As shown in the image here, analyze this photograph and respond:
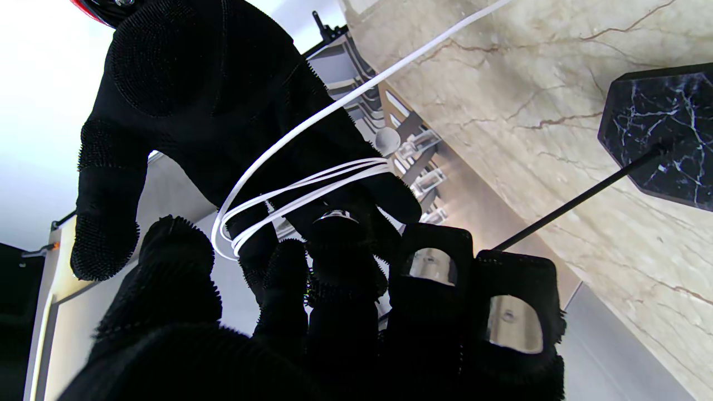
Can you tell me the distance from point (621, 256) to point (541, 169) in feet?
0.38

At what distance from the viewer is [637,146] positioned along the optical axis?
196mm

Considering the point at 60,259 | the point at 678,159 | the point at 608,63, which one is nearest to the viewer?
the point at 678,159

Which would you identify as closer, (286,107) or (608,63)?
(286,107)

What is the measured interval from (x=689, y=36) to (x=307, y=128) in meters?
0.20

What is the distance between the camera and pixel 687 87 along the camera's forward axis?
152 millimetres

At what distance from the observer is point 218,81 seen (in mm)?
143

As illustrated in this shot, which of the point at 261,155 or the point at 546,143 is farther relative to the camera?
the point at 546,143

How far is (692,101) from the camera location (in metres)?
0.15

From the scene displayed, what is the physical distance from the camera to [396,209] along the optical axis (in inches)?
6.73

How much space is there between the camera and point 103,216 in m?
0.12

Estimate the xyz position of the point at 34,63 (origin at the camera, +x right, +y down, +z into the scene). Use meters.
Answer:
(-0.842, -0.397, 0.799)

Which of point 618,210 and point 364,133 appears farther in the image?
point 364,133

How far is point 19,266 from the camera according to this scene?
47.66 inches

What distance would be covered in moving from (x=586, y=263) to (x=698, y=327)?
121 millimetres

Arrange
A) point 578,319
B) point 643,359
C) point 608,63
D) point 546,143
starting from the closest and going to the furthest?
point 608,63 < point 546,143 < point 643,359 < point 578,319

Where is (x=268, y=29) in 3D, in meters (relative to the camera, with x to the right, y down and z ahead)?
(-0.041, -0.093, 0.156)

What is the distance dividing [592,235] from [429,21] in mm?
318

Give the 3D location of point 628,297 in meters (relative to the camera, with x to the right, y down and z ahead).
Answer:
(0.305, 0.094, 0.327)

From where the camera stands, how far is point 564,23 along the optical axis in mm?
213

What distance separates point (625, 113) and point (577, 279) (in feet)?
1.12

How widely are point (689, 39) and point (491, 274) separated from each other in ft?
0.60

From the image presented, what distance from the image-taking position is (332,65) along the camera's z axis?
0.89 metres
